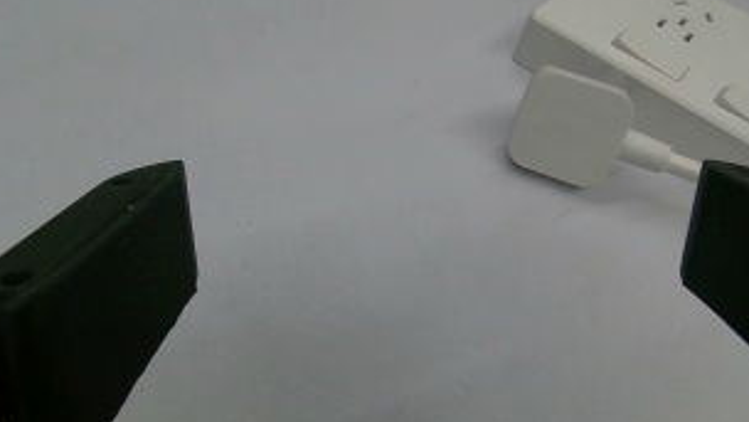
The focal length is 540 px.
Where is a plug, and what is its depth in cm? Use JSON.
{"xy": [572, 134], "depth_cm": 18.2}
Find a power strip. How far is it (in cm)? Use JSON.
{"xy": [631, 23], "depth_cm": 22.5}
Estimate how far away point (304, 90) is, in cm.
20.9
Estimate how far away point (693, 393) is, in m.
0.155
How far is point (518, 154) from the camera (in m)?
0.190
